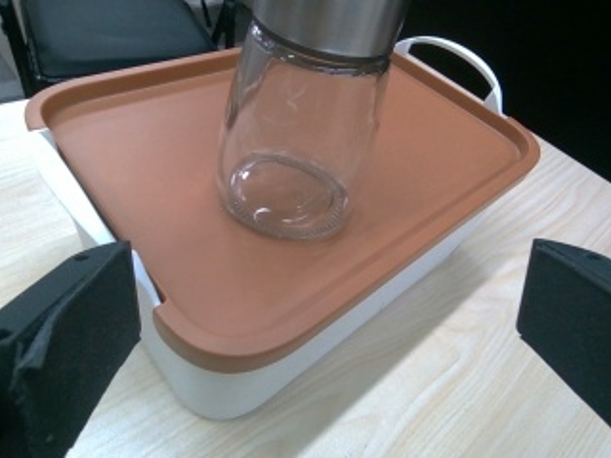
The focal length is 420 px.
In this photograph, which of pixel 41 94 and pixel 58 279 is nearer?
pixel 58 279

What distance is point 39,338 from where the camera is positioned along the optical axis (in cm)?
6.0

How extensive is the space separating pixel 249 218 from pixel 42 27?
3.136ft

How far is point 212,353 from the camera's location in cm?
13.0

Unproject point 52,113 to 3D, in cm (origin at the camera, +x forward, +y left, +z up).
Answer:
(19.9, 12.6, 5.7)

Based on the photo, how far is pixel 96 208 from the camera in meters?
0.165

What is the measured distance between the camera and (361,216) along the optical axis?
0.200 metres

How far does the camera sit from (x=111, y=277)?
0.081 meters

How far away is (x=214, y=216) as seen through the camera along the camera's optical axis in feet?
0.589

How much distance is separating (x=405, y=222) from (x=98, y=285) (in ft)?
0.508

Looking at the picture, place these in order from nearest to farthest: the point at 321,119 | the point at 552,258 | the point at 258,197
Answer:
the point at 552,258 → the point at 321,119 → the point at 258,197

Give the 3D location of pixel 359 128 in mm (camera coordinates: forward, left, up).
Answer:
(158, -20, 38)

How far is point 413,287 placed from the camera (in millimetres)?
295

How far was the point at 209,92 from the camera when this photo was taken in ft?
0.801

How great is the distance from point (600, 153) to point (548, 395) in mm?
697

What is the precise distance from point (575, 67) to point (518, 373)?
71.9 centimetres

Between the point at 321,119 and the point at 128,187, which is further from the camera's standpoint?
the point at 128,187
